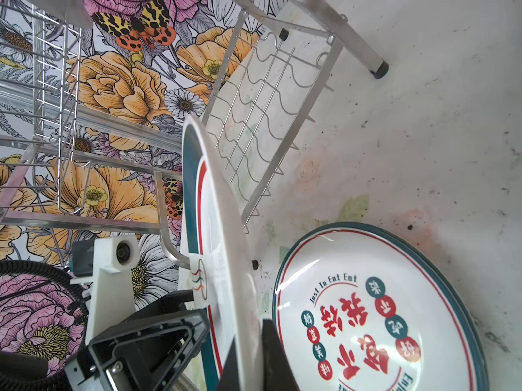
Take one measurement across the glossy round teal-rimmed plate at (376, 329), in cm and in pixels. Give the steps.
Real span ≈ 19.2 cm
Opposite edges: (273, 306), (463, 306)
Apparent span = 463 − 273 = 190 px
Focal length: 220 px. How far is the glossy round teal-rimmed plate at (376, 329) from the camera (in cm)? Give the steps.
Distance = focal length × real span / apparent span = 220 × 19.2 / 190 = 22.2 cm
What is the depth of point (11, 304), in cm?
52.2
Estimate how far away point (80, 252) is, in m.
0.194
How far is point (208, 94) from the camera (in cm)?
63.6
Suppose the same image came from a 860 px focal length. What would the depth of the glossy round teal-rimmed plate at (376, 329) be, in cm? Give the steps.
Distance = focal length × real span / apparent span = 860 × 19.2 / 190 = 86.9 cm
